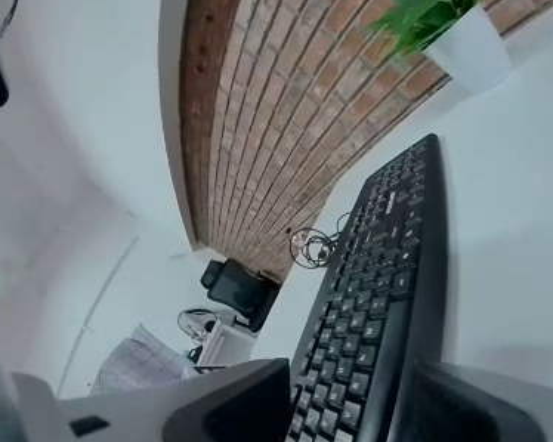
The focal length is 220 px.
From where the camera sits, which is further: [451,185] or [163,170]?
[163,170]

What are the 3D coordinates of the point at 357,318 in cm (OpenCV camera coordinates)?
(5.1, 6.5, 13.2)

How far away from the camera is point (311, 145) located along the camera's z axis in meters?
0.774

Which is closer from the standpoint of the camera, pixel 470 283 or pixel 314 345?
pixel 470 283

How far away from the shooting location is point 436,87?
0.401 metres

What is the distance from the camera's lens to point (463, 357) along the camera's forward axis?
0.266 ft

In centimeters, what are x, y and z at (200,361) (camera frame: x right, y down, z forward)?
(-83.5, 135.1, 204.4)

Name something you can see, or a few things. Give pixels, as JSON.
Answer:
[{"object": "potted plant", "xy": [438, 11]}]

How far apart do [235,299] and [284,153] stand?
2.089m

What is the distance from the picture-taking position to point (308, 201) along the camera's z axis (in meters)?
1.039

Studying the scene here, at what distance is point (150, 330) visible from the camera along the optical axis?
2545 millimetres

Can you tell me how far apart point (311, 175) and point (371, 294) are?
79.4cm

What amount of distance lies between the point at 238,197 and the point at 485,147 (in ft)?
4.236

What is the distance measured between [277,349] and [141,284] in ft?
9.718

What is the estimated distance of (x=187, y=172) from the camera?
57.93 inches

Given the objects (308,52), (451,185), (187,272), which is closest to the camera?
(451,185)

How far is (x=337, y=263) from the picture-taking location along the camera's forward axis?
20.1cm

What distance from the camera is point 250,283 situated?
2571mm
